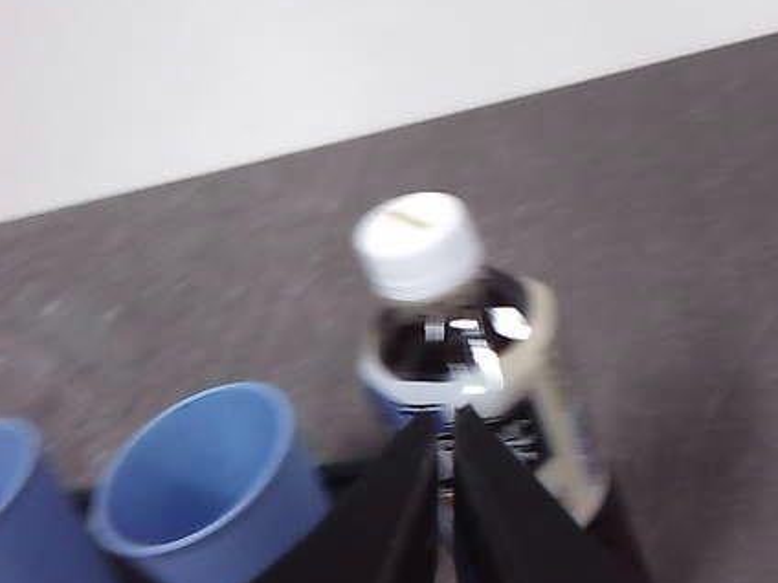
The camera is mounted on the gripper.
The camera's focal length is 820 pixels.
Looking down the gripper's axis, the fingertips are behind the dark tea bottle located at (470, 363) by 9.5 cm.
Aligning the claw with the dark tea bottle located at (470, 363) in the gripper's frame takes 0.8 cm to the right and 4.2 cm down.
